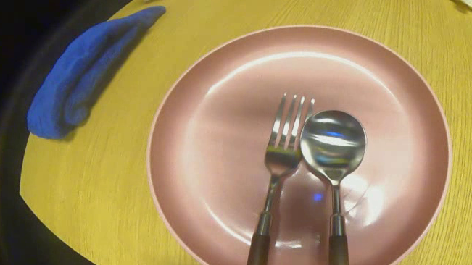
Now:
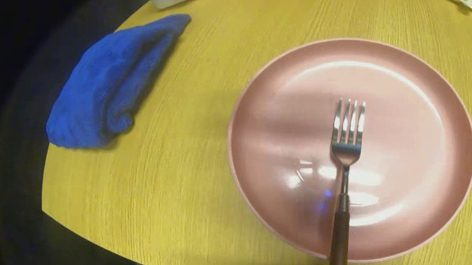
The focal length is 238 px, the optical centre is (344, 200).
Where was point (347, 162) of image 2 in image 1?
moved
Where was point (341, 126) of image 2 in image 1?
moved
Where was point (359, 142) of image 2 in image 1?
moved
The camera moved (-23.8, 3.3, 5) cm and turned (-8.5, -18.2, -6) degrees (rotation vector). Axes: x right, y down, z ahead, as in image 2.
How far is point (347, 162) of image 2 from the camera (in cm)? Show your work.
Match in image 1: it moved, so can't triangulate
Depth: about 17.5 cm
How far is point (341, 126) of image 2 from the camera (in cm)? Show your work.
Match in image 1: it moved, so can't triangulate
Depth: about 17.8 cm
